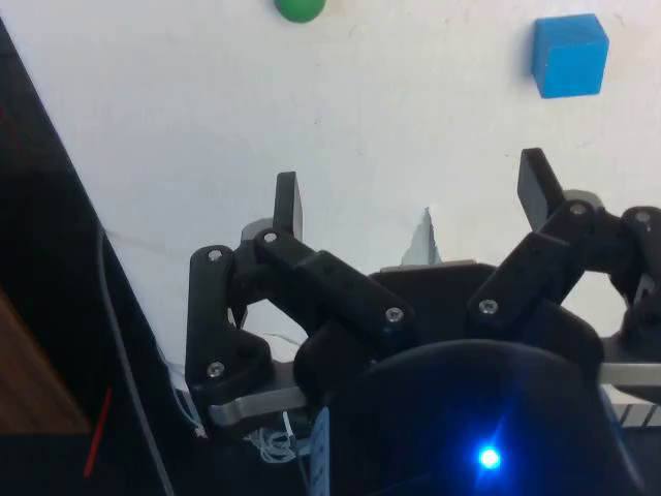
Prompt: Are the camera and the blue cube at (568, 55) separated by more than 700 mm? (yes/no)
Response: no

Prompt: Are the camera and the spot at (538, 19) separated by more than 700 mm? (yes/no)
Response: no

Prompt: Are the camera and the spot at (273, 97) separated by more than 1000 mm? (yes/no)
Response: no

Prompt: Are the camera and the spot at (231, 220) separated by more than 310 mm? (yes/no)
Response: yes

